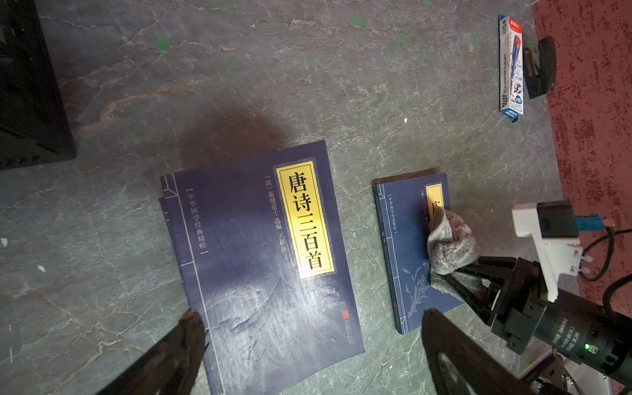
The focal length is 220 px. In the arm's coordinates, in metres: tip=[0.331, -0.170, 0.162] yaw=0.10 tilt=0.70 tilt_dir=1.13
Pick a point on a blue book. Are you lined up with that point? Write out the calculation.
Blue book: pixel (407, 270)
Spot straight below the gripper: (267, 275)
Gap right in the image ≈ 0.195 m
Gap up in the image ≈ -0.020 m (measured parallel to the ground, though from here the point appears above the landing spot)
Image right, in the arm's axes = (cos(yaw), sin(yaw)) = (cos(0.10), sin(0.10)) = (0.995, 0.100)
Image up, in the arm's axes = (-sin(yaw), cos(yaw)) = (-0.100, 0.995)
Move = gap right × image right + gap up × image up = 0.195 × (0.995, 0.100) + (-0.020) × (-0.100, 0.995) = (0.196, 0.000) m
New position = tip + move = (0.331, -0.170) + (0.196, 0.000) = (0.527, -0.170) m
Length of the move = √(0.196² + 0.000²) = 0.196 m
Lined up (within 0.02 m)? 0.196 ≥ 0.02, so no
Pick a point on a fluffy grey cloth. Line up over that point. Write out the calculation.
Fluffy grey cloth: pixel (451, 246)
Spot straight below the gripper: (267, 275)
Gap right in the image ≈ 0.231 m
Gap up in the image ≈ 0.012 m
Image right, in the arm's axes = (cos(yaw), sin(yaw)) = (cos(0.10), sin(0.10)) = (0.995, 0.100)
Image up, in the arm's axes = (-sin(yaw), cos(yaw)) = (-0.100, 0.995)
Move = gap right × image right + gap up × image up = 0.231 × (0.995, 0.100) + 0.012 × (-0.100, 0.995) = (0.229, 0.035) m
New position = tip + move = (0.331, -0.170) + (0.229, 0.035) = (0.560, -0.135) m
Length of the move = √(0.229² + 0.035²) = 0.232 m
Lined up already (within 0.02 m)? 0.232 ≥ 0.02, so no
